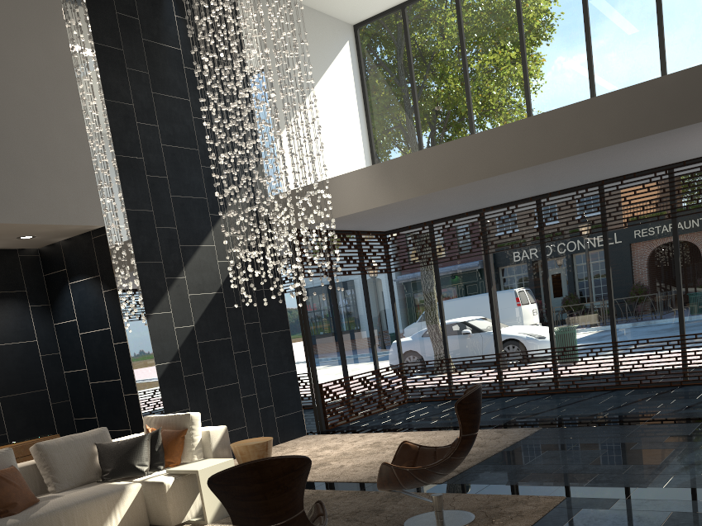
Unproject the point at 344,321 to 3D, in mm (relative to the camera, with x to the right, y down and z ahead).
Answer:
(-100, 867, 10770)

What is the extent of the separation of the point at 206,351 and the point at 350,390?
273 cm

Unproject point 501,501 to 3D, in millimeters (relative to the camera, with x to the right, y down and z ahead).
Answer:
(1096, 1698, 4930)

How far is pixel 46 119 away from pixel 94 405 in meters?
3.00

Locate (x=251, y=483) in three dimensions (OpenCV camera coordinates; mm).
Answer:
(-430, 931, 2948)

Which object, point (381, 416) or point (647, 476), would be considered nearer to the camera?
point (647, 476)

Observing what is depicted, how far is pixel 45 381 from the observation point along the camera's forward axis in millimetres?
8132

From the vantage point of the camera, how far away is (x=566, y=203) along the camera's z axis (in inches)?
400

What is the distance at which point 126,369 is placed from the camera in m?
7.67

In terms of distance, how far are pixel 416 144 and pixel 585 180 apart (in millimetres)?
2879

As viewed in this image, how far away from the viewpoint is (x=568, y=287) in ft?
33.5

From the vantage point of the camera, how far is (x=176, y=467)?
18.9 feet

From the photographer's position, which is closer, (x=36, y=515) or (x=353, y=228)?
(x=36, y=515)

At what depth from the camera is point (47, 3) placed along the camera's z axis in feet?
25.5

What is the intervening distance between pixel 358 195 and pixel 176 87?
2.43 metres

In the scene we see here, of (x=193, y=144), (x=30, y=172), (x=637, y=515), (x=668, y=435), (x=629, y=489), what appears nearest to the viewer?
(x=637, y=515)

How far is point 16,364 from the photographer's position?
7.92m

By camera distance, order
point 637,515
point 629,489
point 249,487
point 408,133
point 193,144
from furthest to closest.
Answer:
point 408,133 → point 193,144 → point 629,489 → point 637,515 → point 249,487

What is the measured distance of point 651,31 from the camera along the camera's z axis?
31.7ft

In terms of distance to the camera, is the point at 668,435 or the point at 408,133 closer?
the point at 668,435

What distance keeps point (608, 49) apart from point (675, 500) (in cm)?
703

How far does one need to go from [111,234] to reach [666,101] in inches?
223

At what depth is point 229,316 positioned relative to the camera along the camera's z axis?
8.90 metres
